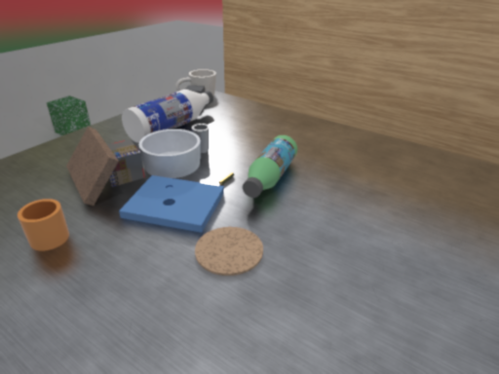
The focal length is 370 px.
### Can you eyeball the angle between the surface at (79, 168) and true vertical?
Around 38°

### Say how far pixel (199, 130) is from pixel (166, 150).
Around 0.078m

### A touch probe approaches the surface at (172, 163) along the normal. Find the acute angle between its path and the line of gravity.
Around 87°

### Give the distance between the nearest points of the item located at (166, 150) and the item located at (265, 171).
Around 0.102m

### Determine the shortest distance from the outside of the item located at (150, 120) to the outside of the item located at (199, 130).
Around 0.078m

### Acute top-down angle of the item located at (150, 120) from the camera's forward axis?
Around 38°

